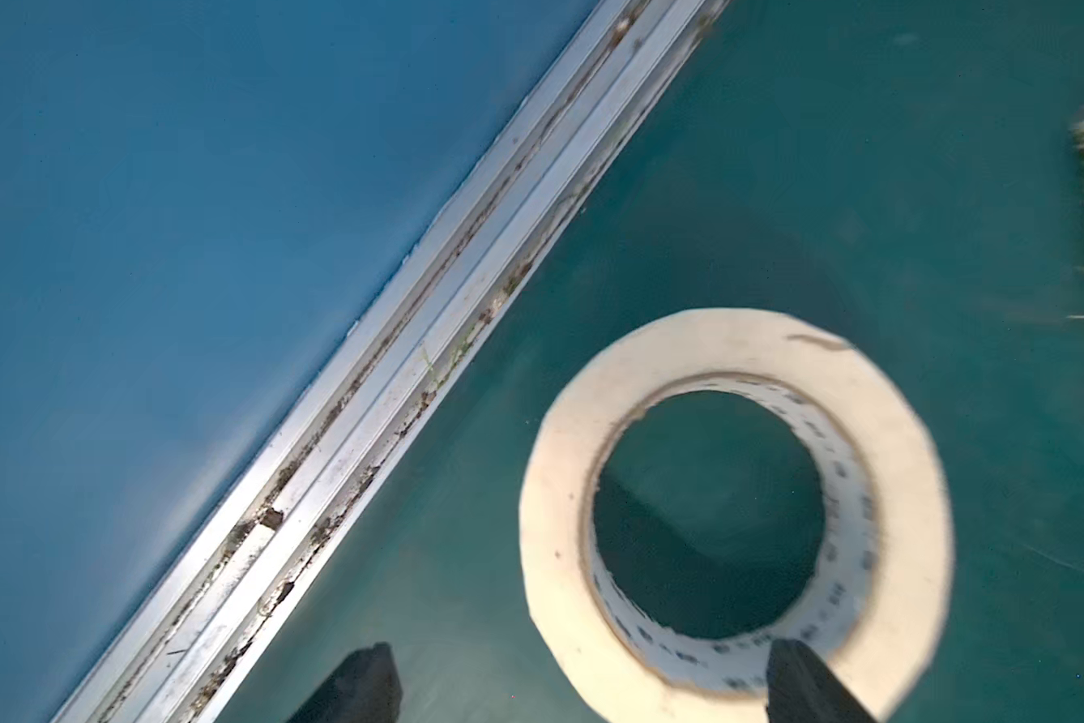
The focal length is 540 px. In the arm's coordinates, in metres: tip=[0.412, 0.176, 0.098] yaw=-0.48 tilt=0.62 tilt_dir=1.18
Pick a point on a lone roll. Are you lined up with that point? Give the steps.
Lone roll: pixel (898, 481)
Spot straight below the gripper: (600, 548)
Gap right in the picture: about 0.078 m
Gap up in the picture: about 0.017 m
Picture right, in the arm's axes = (cos(yaw), sin(yaw)) = (cos(-0.48), sin(-0.48)) = (0.887, -0.462)
Picture up, in the arm's axes = (-sin(yaw), cos(yaw)) = (0.462, 0.887)
Move = gap right * picture right + gap up * picture up = 0.078 * (0.887, -0.462) + 0.017 * (0.462, 0.887) = (0.077, -0.021) m
Target = tip + move = (0.412, 0.176) + (0.077, -0.021) = (0.489, 0.155) m
Distance to move = sqrt(0.077^2 + (-0.021)^2) = 0.080 m
Lined up (within 0.02 m)? 0.080 >= 0.02, so no
